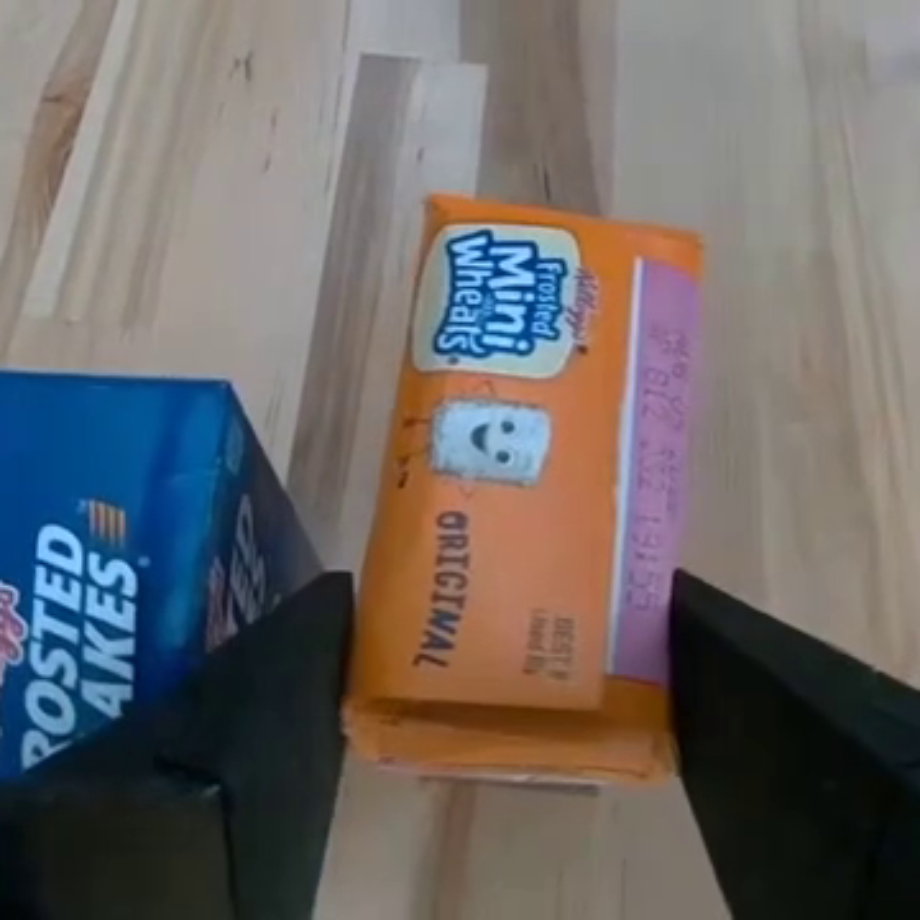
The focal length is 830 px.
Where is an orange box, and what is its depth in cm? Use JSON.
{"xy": [525, 486], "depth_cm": 9.6}
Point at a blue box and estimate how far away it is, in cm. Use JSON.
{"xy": [62, 614], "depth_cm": 9.3}
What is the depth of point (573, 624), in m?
0.090
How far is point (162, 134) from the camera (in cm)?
27.2
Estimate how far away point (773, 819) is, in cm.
7.4
